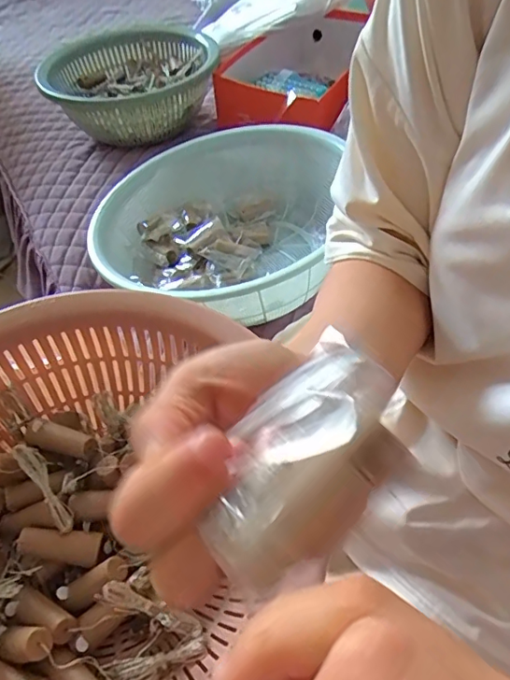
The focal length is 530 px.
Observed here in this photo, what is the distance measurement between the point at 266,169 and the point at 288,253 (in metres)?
0.145

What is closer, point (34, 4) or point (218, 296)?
point (218, 296)

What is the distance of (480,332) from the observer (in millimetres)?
279

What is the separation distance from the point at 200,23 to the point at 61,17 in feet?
1.396

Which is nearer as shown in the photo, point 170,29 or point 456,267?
point 456,267

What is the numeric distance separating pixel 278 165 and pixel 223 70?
20.7cm

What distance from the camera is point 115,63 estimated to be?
895mm

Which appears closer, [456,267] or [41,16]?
[456,267]

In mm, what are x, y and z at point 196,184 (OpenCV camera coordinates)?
(-81, -215, 728)

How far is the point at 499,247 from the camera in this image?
239mm

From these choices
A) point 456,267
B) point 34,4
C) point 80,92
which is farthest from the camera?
point 34,4

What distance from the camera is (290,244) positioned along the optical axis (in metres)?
0.700

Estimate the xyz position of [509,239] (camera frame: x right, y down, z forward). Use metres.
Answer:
(0.112, -0.044, 0.232)

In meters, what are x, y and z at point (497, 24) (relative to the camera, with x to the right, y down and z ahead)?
(0.099, -0.129, 0.216)

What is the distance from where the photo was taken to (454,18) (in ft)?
0.736

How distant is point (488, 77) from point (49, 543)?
0.348m

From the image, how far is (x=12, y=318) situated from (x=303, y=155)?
19.95 inches

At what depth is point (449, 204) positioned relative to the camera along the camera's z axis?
26.5cm

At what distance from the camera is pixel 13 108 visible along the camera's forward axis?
0.986m

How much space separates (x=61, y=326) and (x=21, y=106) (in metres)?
0.808

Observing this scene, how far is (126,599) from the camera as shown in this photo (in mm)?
308

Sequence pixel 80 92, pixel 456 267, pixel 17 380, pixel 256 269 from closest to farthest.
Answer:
pixel 456 267, pixel 17 380, pixel 256 269, pixel 80 92

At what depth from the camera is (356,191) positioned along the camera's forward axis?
0.310m
